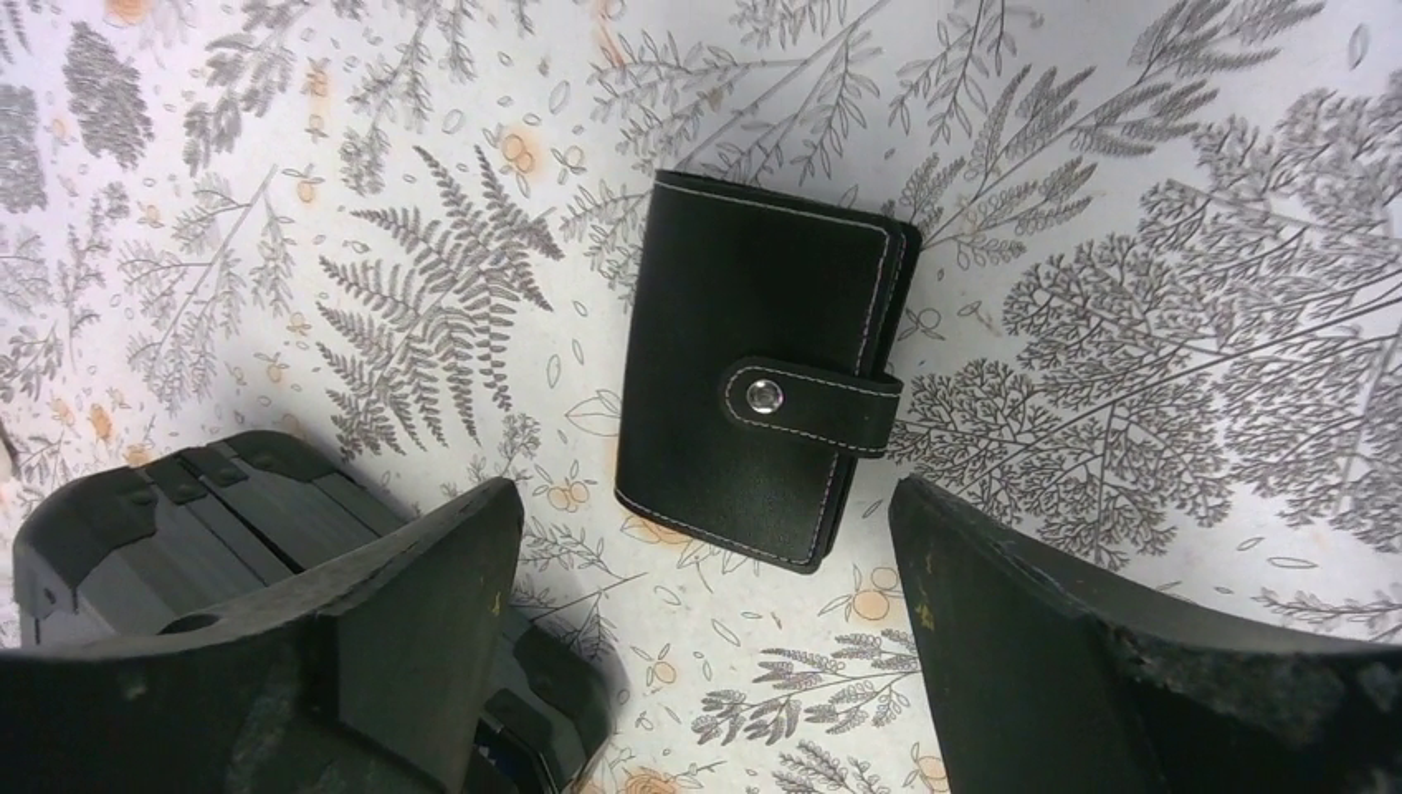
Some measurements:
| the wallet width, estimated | 7.9 cm. |
